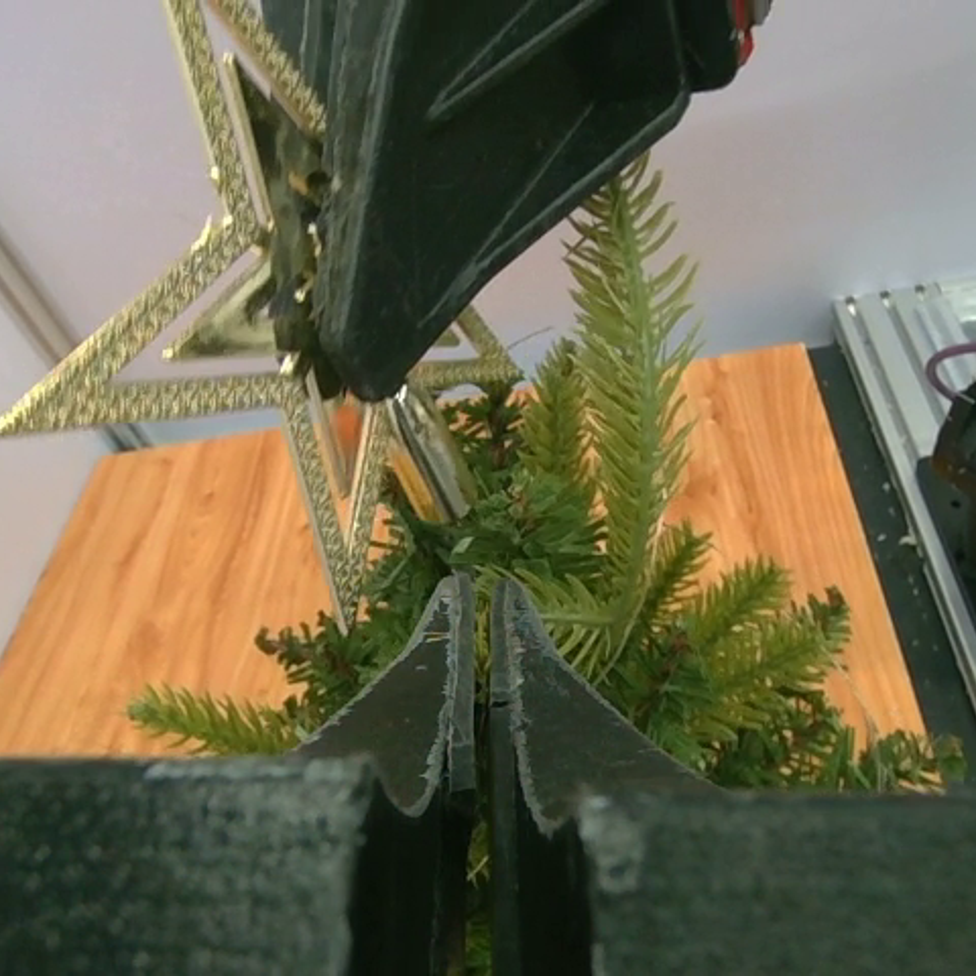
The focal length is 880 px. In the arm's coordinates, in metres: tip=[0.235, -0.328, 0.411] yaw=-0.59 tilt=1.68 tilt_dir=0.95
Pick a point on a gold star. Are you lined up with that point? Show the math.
Gold star: pixel (263, 123)
Where the gripper would land if lowered straight down: (483, 599)
Offset right in the picture ~ -0.004 m
Offset up in the picture ~ 0.011 m
Picture right, in the arm's axes = (cos(yaw), sin(yaw)) = (cos(-0.59), sin(-0.59)) = (0.831, -0.556)
Picture up, in the arm's axes = (-sin(yaw), cos(yaw)) = (0.556, 0.831)
Move = offset right * picture right + offset up * picture up = -0.004 * (0.831, -0.556) + 0.011 * (0.556, 0.831) = (0.003, 0.011) m
Target = tip + move = (0.235, -0.328) + (0.003, 0.011) = (0.238, -0.317) m
Length of the move = sqrt(0.003**2 + 0.011**2) = 0.011 m
Lined up (within 0.02 m)? 0.011 < 0.02, so yes
